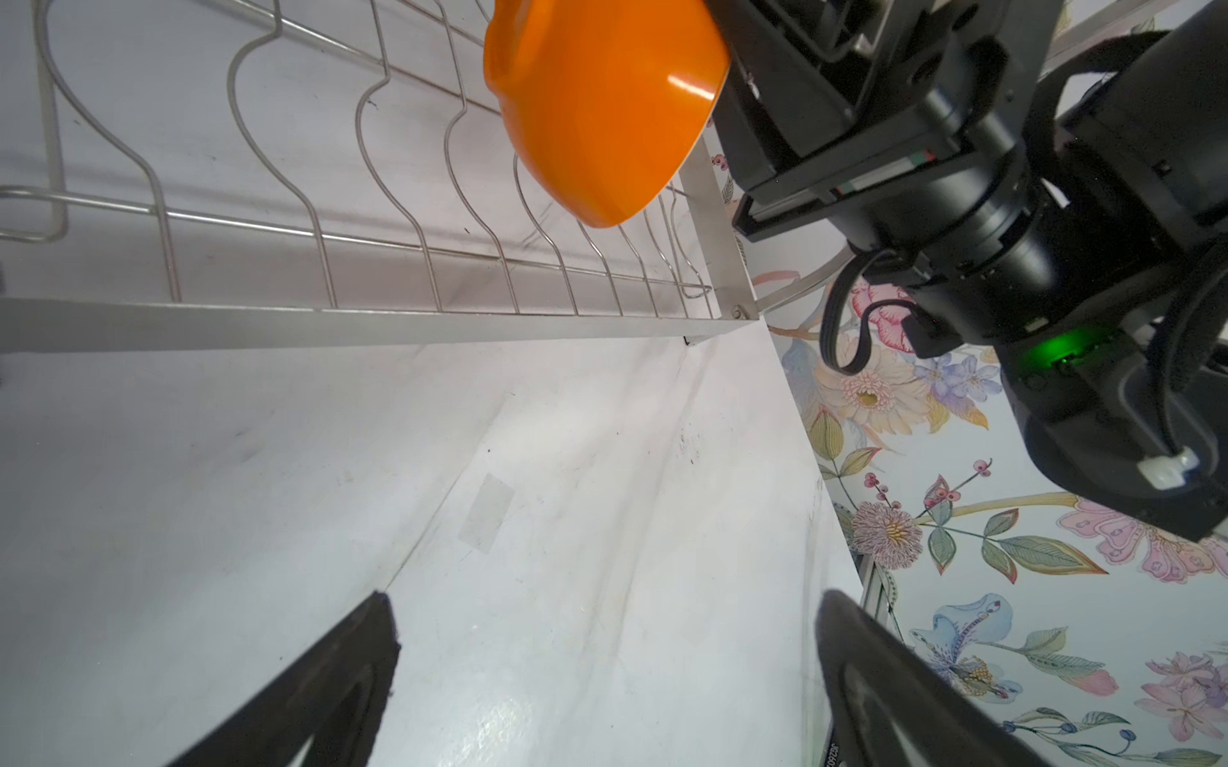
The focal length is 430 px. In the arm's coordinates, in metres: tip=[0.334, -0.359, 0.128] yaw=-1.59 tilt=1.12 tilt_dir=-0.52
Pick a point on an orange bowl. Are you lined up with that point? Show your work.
Orange bowl: at (603, 75)
Spot straight below the gripper: (389, 609)
Gap right in the picture: about -0.016 m, after correcting for the viewing angle (in raw pixels, the point is right of the landing spot)
Gap up in the picture: about 0.143 m
Picture right, in the arm's axes = (cos(yaw), sin(yaw)) = (cos(-1.59), sin(-1.59)) = (-0.019, -1.000)
Picture up, in the arm's axes = (-sin(yaw), cos(yaw)) = (1.000, -0.019)
Move = gap right * picture right + gap up * picture up = -0.016 * (-0.019, -1.000) + 0.143 * (1.000, -0.019) = (0.143, 0.013) m
Target = tip + move = (0.334, -0.359) + (0.143, 0.013) = (0.477, -0.346) m
Length of the move = sqrt(0.143^2 + 0.013^2) = 0.144 m
Lined up (within 0.02 m)? 0.144 >= 0.02, so no
